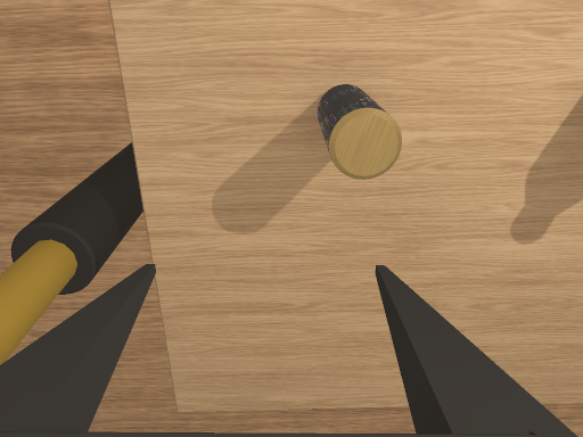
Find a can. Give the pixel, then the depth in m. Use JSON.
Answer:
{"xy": [358, 132], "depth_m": 0.313}

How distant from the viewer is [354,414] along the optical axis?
145.8cm

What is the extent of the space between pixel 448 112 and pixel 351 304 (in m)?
0.244

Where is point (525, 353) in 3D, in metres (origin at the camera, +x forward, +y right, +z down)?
(0.568, 0.299, 0.173)

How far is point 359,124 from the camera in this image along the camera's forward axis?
0.311m

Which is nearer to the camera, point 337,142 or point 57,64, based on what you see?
point 337,142

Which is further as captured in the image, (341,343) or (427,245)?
(341,343)

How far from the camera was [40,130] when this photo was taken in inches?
41.90

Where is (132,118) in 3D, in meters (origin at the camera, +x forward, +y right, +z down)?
(0.440, -0.157, -0.099)

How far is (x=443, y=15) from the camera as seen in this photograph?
0.406m

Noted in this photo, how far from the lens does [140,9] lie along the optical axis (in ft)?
1.314

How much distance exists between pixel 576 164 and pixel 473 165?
4.29 inches

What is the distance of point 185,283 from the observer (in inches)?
20.42

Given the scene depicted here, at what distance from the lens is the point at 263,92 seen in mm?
431

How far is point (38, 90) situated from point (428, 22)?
950mm

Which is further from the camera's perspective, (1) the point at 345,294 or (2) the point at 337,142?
(1) the point at 345,294

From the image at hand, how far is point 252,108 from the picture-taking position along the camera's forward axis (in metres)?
0.438

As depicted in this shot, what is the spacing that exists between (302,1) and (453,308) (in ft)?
1.259
